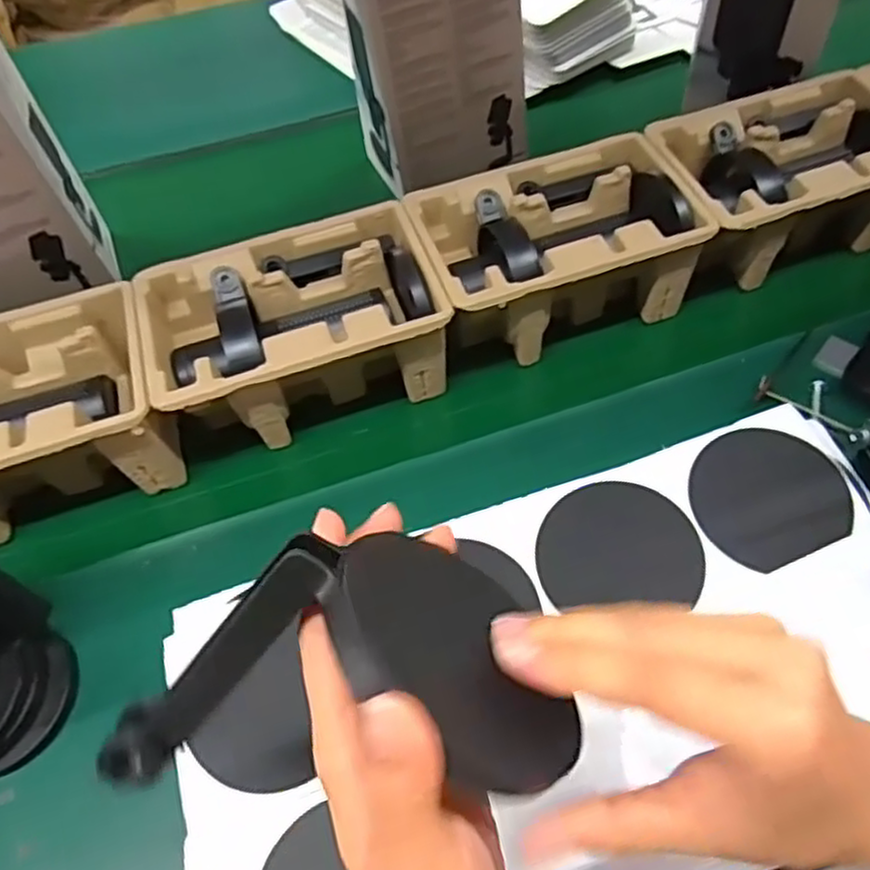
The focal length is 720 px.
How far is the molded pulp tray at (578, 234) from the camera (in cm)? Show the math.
Endpoints: (444, 290), (702, 202)
True span ≈ 23.8 cm
Apparent span = sqrt((702 - 444)^2 + (290 - 202)^2) = 273 px
Depth = focal length * true span / apparent span = 720 * 23.8 / 273 = 62.8 cm
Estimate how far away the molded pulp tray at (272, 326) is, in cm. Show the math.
Endpoints: (144, 380), (447, 295)
True span ≈ 25.8 cm
Apparent span = sqrt((447 - 144)^2 + (380 - 295)^2) = 315 px
Depth = focal length * true span / apparent span = 720 * 25.8 / 315 = 59.0 cm
